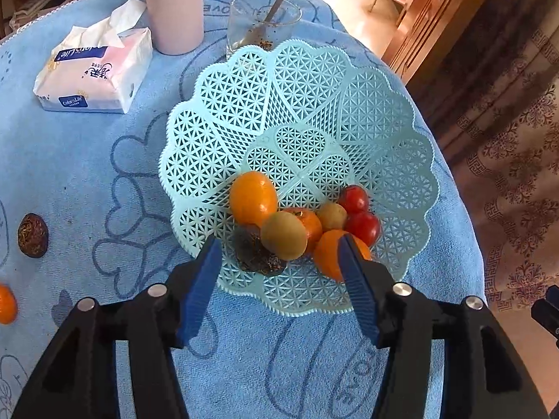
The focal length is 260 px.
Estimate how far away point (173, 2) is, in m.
0.202
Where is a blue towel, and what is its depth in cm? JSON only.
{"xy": [260, 374], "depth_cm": 15.6}
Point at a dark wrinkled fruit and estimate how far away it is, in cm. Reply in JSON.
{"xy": [252, 257], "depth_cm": 15.1}
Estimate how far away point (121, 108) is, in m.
0.211
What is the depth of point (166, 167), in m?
0.160
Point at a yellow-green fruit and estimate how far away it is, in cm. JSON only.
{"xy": [283, 231], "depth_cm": 15.4}
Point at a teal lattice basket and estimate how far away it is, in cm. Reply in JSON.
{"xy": [294, 113], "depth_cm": 24.3}
